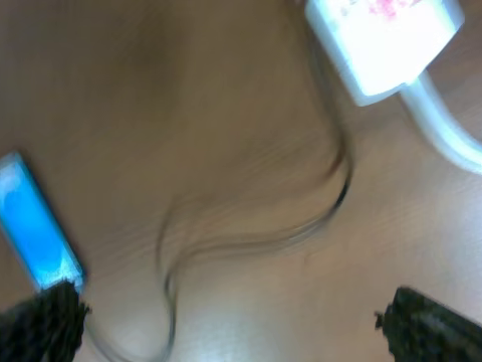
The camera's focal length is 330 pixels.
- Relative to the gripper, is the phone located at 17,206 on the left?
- yes
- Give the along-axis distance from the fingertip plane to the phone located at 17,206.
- 9.9 inches
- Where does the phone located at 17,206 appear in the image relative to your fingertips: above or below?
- above
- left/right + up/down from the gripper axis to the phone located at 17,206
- left: 10.0 inches; down: 4.4 inches
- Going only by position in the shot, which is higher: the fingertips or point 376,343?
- the fingertips
